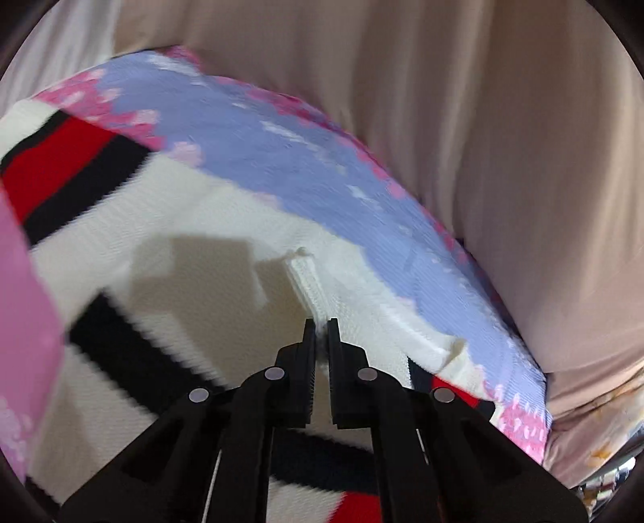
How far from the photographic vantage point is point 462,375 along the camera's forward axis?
0.26 m

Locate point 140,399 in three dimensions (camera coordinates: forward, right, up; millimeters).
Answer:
(108, -113, -85)

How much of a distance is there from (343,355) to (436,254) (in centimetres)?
32.9

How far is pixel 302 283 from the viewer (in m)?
0.13

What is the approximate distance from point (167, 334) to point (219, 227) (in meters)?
0.09

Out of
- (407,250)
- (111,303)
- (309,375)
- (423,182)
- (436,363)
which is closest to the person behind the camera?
(309,375)

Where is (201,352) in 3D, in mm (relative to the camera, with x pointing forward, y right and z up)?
(144, -80, -58)

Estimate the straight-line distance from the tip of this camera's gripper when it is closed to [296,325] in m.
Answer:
0.06

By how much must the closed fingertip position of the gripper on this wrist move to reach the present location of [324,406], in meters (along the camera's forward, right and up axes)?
(0.031, 0.002, -0.069)

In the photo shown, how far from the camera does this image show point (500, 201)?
30.2 centimetres

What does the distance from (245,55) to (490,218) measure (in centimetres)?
49.9

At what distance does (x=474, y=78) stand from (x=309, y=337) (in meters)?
0.35

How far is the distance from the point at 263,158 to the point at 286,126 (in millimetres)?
93

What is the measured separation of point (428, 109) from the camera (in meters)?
0.29

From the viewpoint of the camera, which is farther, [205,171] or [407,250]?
[407,250]

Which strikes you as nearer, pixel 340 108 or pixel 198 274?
pixel 198 274

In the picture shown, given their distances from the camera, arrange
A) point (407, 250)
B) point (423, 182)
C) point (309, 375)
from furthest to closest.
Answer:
point (423, 182) → point (407, 250) → point (309, 375)

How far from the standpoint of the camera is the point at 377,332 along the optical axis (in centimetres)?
22.6

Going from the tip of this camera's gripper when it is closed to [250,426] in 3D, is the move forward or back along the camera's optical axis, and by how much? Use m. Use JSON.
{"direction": "back", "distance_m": 0.078}

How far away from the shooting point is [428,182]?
381mm

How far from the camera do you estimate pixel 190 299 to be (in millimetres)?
155

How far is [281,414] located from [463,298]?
1.229 ft

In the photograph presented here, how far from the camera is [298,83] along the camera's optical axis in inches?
13.42

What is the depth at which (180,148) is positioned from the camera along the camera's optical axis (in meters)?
0.20

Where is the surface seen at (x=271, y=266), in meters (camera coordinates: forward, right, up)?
(0.197, -0.040, -0.002)

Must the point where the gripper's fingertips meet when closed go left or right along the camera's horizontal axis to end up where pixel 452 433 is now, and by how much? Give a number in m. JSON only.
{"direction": "right", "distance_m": 0.036}

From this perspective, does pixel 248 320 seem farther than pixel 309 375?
Yes
